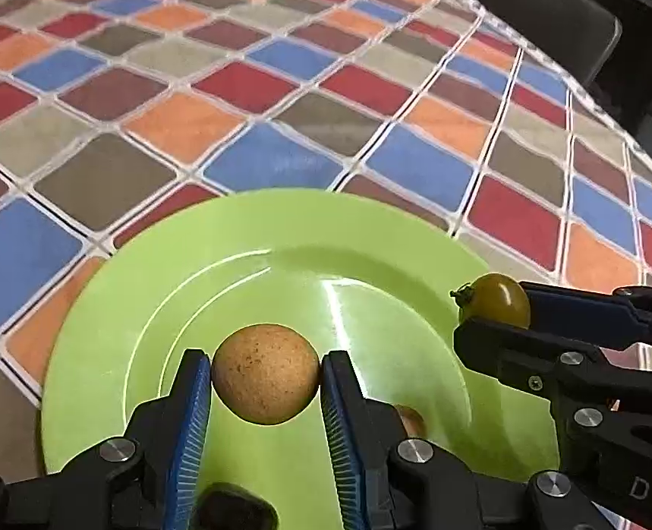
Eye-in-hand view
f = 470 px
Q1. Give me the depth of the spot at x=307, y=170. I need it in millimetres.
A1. Looks like 289 mm.

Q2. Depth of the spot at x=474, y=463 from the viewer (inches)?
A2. Roughly 7.0 in from the viewpoint.

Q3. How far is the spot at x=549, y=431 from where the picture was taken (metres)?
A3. It's roughly 0.182 m from the lens.

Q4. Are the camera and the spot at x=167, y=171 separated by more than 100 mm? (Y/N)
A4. Y

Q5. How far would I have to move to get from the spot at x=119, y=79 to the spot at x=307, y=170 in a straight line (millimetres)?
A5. ~181 mm

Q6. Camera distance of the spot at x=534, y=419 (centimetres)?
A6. About 18.7 cm.

